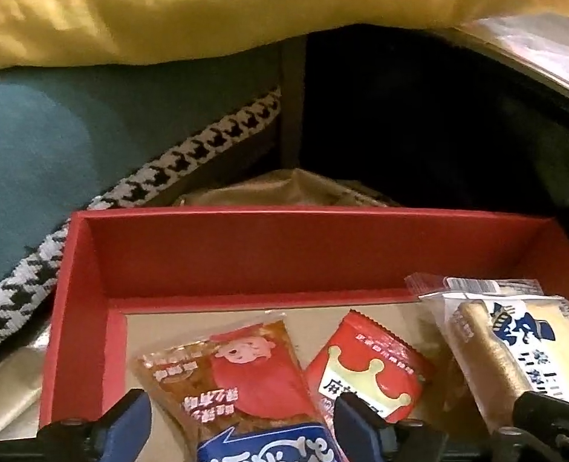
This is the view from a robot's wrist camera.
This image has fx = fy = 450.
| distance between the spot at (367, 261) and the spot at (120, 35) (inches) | 6.8 |
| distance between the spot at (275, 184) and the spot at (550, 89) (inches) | 7.5 |
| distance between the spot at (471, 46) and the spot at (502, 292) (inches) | 5.3 |
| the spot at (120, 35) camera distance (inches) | 6.9 |
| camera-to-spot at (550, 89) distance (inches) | 7.9 |
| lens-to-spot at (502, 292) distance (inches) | 8.8 |
